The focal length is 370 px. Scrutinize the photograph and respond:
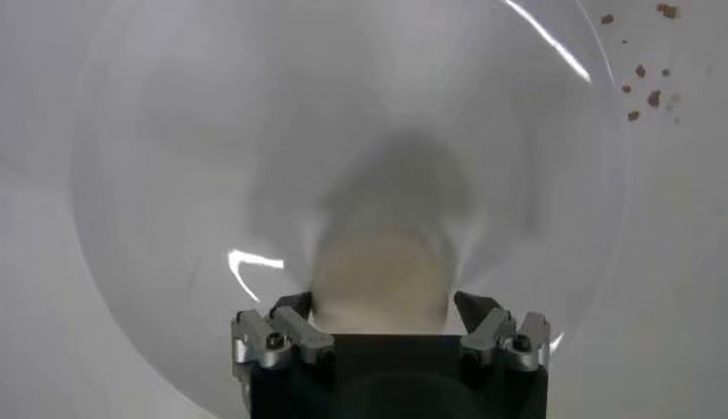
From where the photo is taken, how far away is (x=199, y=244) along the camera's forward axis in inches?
8.91

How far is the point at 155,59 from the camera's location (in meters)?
0.207

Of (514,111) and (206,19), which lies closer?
(206,19)

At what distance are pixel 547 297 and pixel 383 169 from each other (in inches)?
5.43

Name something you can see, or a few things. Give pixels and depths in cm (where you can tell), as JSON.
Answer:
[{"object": "plate", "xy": [172, 172], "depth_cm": 22.0}, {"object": "baozi", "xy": [381, 274]}]

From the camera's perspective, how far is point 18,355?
229 millimetres

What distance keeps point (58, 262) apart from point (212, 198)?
10.4 cm

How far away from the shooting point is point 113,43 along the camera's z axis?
0.652 feet

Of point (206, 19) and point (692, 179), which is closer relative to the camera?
point (206, 19)

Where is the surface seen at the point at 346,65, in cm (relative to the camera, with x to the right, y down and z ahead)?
(-1.3, -8.8, 22.5)

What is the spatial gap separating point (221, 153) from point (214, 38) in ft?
0.214

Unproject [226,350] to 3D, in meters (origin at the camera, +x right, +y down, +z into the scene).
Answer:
(-0.088, 0.086, 0.231)

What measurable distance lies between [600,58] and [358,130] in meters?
0.162

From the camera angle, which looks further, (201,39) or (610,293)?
(610,293)

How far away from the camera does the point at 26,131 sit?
22.1 centimetres

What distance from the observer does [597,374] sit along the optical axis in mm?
258

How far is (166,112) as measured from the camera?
21.4cm

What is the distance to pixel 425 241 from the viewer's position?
235 millimetres
